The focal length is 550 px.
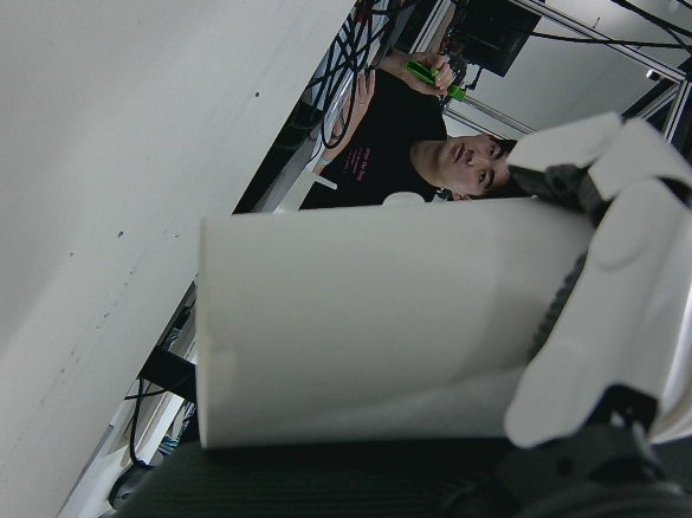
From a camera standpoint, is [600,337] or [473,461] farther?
[473,461]

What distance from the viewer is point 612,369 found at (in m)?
0.081

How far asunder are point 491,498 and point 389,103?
57.29 inches

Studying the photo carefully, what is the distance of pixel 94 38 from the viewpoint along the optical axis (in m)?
0.195

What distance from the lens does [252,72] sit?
1.170ft

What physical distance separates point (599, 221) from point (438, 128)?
4.741 feet

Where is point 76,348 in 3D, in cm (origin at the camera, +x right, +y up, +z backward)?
(-14.8, -4.9, -29.9)

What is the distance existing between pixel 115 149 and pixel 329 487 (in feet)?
0.652

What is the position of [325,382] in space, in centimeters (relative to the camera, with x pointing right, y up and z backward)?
(-0.4, -2.4, -10.8)

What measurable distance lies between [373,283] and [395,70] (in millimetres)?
1300

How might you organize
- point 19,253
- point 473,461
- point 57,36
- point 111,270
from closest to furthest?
point 473,461
point 57,36
point 19,253
point 111,270

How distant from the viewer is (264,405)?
4.28 inches

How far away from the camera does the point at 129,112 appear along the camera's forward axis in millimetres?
239

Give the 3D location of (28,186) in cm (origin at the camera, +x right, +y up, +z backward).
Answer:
(-11.5, 2.7, -19.9)

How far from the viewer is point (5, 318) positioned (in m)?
0.223

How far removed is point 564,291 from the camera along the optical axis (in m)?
0.106

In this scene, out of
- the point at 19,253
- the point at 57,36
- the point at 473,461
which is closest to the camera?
the point at 473,461

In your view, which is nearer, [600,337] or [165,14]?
[600,337]

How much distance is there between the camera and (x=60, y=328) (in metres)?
0.272

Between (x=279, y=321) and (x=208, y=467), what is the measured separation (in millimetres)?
30

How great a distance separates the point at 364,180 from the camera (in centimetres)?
142.9

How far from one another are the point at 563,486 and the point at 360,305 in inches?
1.94

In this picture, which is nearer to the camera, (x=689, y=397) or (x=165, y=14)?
(x=689, y=397)
